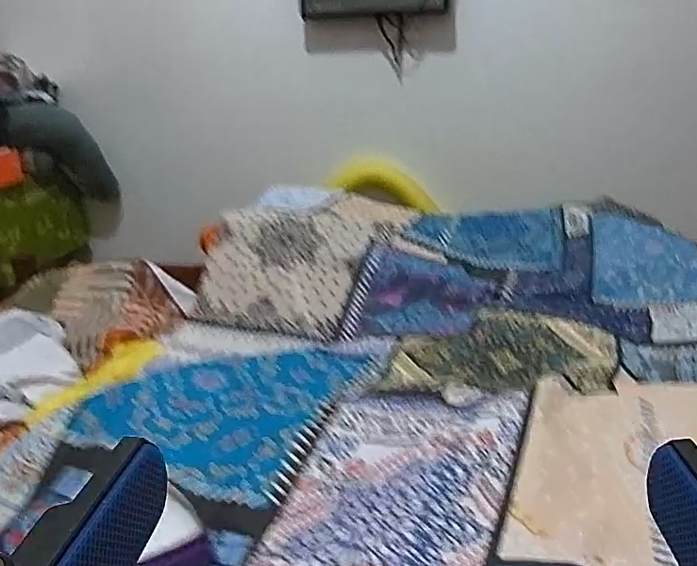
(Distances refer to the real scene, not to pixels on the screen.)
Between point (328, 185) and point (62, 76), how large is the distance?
3.335 ft

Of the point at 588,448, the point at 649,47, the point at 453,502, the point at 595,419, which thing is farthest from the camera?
the point at 649,47

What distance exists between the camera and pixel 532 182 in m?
1.552

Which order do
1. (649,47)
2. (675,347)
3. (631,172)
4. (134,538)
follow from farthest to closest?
(631,172)
(649,47)
(675,347)
(134,538)

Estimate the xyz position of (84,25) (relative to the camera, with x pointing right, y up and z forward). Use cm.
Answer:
(-88.8, 83.9, 165.4)

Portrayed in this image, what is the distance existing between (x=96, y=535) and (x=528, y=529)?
287 mm

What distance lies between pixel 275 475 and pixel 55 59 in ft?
6.069

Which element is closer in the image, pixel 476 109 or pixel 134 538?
pixel 134 538

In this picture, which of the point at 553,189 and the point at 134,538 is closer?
the point at 134,538

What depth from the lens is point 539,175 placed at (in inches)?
60.62

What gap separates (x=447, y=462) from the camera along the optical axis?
0.363 meters

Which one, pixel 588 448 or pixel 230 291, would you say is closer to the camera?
pixel 588 448

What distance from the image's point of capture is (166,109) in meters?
1.707

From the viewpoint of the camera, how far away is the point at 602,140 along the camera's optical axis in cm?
145.3

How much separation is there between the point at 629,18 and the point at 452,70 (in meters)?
0.510

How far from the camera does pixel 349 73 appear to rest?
1.548 metres

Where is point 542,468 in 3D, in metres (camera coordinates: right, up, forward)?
(0.128, -0.124, 0.361)

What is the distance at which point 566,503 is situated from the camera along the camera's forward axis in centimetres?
33.3

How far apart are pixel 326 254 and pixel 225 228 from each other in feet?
0.543

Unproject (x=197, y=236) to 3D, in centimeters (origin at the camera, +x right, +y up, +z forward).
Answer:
(-49.3, 15.1, 185.8)

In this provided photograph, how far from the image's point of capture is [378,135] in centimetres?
160.1

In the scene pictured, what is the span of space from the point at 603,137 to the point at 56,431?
1469 mm

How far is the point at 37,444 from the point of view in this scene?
462 millimetres
